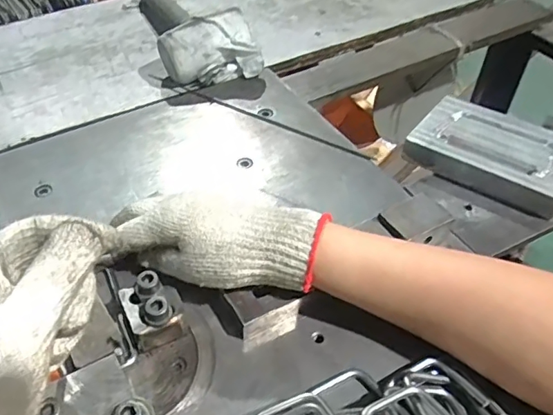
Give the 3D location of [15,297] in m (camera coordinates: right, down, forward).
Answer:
(-0.125, 0.043, 0.235)

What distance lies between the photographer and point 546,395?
32.5 cm

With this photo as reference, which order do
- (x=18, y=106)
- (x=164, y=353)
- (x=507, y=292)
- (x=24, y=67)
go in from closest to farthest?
(x=507, y=292), (x=164, y=353), (x=18, y=106), (x=24, y=67)

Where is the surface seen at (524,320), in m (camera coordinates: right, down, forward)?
(0.148, 0.068, 0.321)

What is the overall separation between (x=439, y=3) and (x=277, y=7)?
250 millimetres

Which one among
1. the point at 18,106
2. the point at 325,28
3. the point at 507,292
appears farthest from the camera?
the point at 325,28

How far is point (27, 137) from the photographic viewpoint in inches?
21.73

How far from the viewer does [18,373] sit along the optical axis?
229mm

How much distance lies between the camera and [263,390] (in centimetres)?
35.1

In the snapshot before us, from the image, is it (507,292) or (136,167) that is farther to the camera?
(136,167)

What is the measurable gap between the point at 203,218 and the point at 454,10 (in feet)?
2.087

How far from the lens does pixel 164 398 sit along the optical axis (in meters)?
0.346

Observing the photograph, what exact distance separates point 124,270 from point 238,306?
108mm

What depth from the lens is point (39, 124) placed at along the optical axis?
0.572 meters

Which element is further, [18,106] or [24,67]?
[24,67]

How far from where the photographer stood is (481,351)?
334mm

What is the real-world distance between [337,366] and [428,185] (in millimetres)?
218

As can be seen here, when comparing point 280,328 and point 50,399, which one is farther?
point 280,328

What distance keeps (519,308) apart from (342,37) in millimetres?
515

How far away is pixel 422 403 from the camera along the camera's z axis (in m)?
0.325

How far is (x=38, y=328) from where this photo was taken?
9.25 inches

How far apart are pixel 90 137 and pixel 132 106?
73 millimetres

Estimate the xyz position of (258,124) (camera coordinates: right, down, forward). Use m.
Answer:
(-0.021, -0.092, 0.568)
